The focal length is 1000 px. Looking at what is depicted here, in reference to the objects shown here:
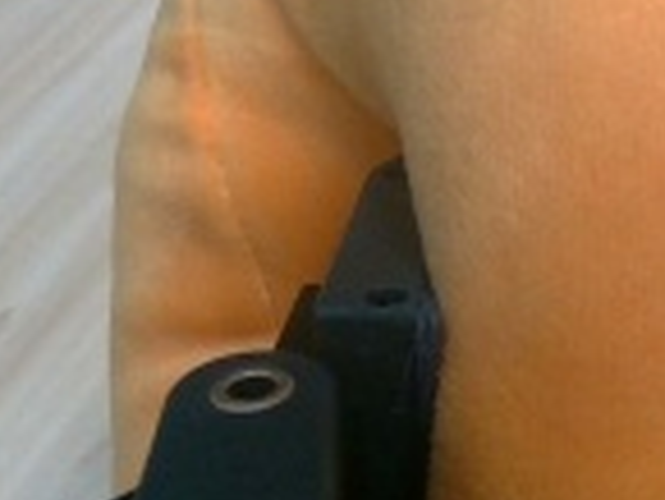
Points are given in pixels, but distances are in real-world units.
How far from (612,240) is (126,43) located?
0.345m

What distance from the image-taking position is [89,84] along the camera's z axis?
15.43 inches

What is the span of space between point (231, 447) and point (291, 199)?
0.203 ft

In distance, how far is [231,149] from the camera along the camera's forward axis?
5.03 inches

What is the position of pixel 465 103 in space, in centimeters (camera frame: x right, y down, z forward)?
(1.1, -1.2, 8.3)

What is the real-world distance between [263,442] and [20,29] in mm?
373

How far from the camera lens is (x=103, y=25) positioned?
404mm

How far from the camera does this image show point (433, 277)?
0.085 meters

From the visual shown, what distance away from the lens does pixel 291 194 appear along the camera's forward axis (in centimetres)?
12.9

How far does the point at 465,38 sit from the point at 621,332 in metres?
0.028

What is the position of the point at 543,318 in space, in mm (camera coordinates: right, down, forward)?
(17, 5, 78)

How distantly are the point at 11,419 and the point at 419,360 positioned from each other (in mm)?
279

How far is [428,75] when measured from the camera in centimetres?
8.6

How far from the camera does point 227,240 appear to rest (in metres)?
0.132

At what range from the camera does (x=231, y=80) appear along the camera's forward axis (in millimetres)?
126

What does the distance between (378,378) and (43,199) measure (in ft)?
1.015

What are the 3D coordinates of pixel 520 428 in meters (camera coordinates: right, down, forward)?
(0.015, 0.014, 0.079)

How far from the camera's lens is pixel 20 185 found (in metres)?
0.377
